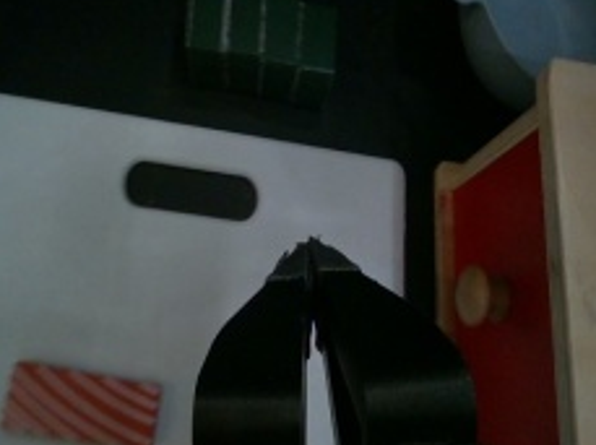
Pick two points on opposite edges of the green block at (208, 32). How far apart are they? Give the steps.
Actual span ≈ 2.0 cm
Edge pixels: (186, 32), (222, 32)
Span in pixels = 222 - 186 = 36 px
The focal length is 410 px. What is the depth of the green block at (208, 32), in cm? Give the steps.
Distance from the camera = focal length × actual span / span in pixels = 410 × 2.0 / 36 = 22.8 cm
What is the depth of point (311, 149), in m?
0.260
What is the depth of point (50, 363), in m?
0.212
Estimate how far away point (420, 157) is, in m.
0.271
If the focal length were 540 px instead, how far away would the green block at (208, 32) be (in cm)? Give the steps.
Distance from the camera = focal length × actual span / span in pixels = 540 × 2.0 / 36 = 30.0 cm
